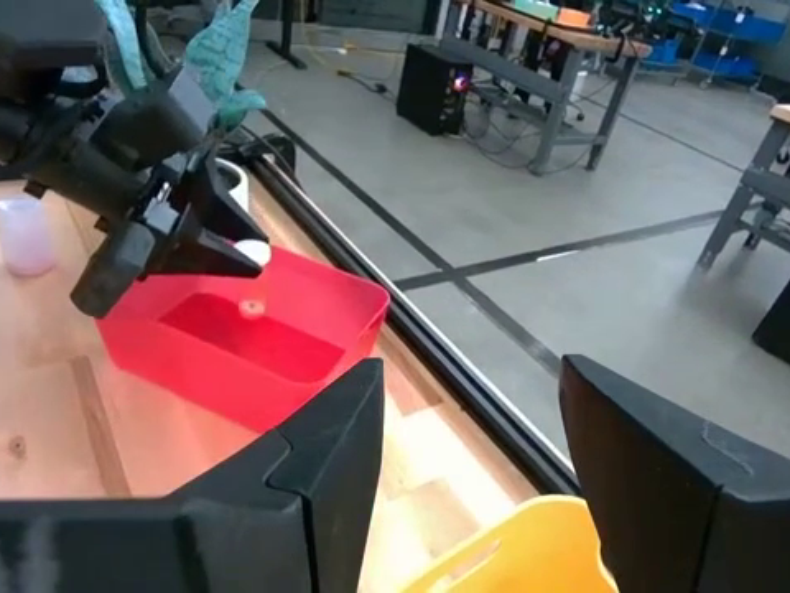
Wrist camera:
Question: Does the yellow bin at <540, 546> lie on the left-hand or right-hand side of the gripper? Reply in plain English.
Answer: Right, no doubt.

Question: Which way is the red bin at <244, 363>, left or right of the gripper jaws? Reply in plain English.
Answer: Left.

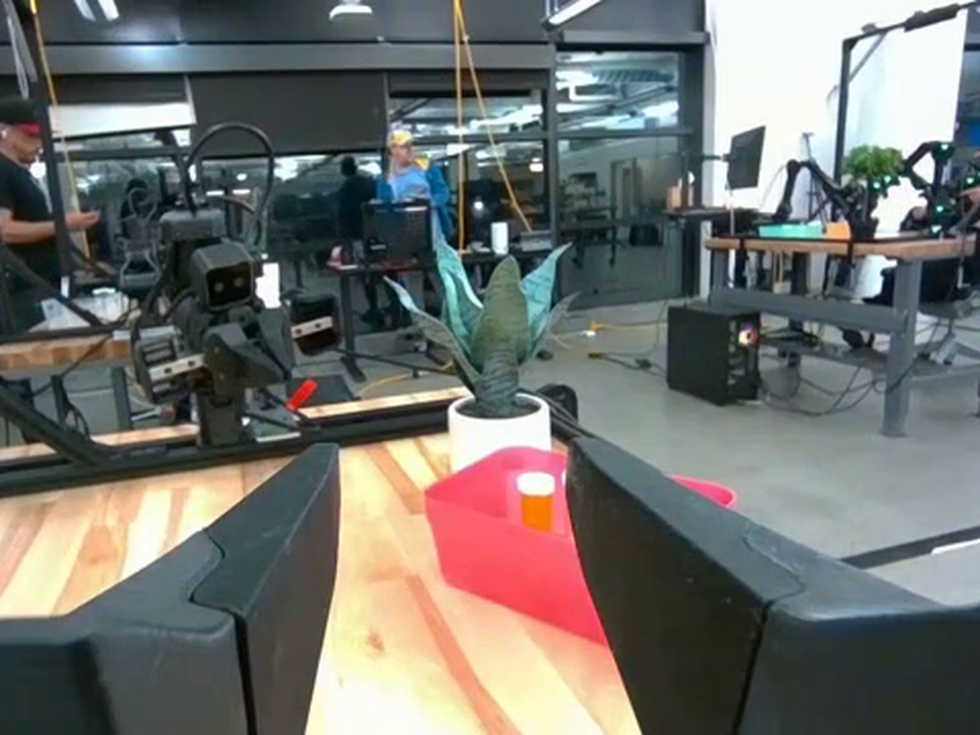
Question: Does the pink bin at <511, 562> lie on the left-hand or right-hand side of the gripper? Reply in plain English.
Answer: Right, no doubt.

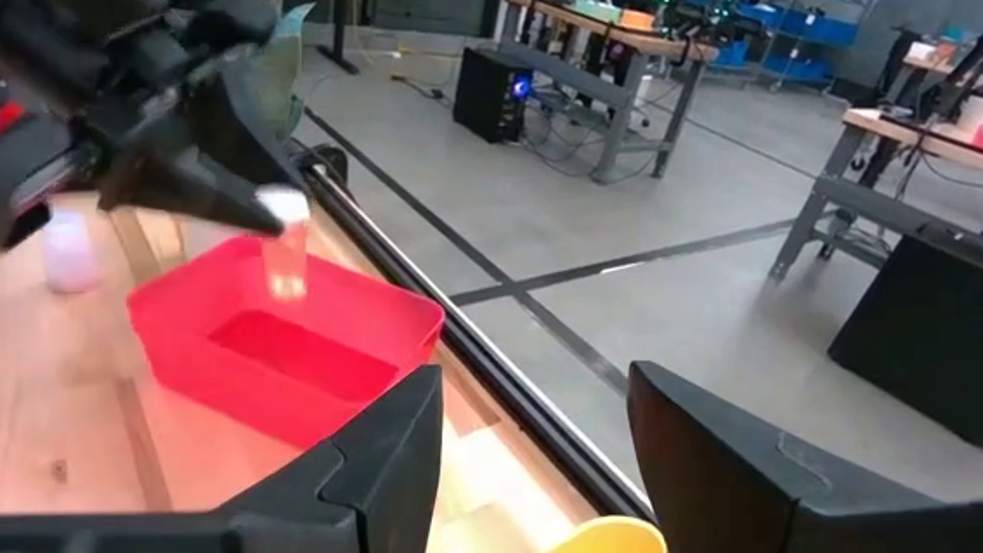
Question: Does the red bin at <318, 363> lie on the left-hand or right-hand side of the gripper? Reply in plain English.
Answer: Left, no doubt.

